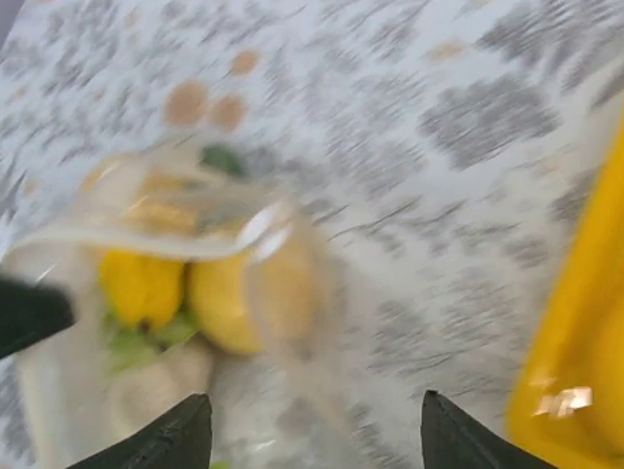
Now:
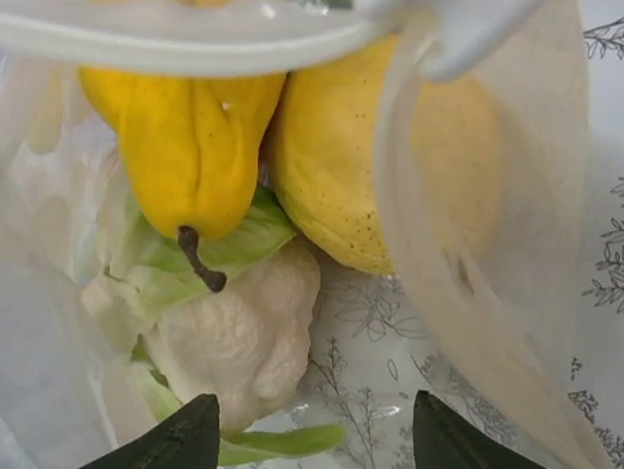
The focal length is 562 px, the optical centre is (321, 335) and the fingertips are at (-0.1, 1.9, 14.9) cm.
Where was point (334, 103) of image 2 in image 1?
[219, 264]
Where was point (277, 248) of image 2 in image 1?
[189, 337]
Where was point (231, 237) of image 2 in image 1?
[165, 328]
